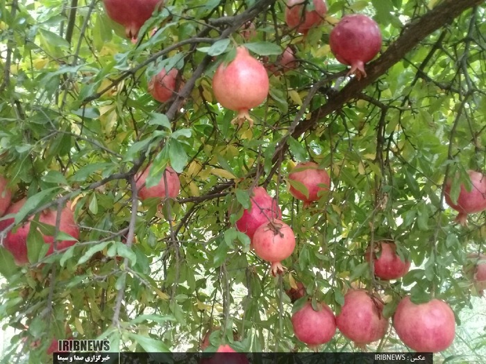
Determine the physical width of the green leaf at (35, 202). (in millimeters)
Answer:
16
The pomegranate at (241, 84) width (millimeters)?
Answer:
75
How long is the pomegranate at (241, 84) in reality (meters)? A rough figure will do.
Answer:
0.10
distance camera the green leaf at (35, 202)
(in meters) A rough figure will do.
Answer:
0.86
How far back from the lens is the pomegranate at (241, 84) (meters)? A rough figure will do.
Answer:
0.90
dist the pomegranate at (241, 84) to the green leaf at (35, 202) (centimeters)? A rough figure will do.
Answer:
30
